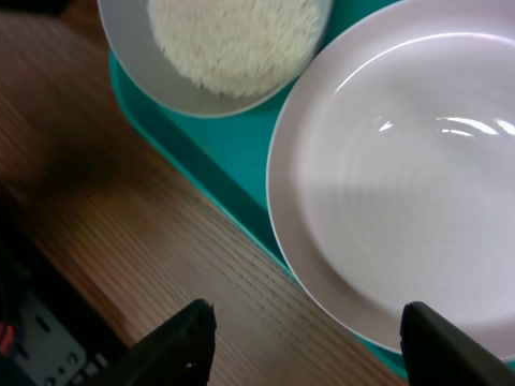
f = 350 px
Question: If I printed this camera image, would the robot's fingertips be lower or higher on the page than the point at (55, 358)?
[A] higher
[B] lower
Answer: A

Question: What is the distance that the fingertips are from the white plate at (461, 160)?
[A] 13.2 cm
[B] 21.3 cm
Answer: A

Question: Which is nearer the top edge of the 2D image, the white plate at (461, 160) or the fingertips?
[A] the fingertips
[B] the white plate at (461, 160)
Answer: B

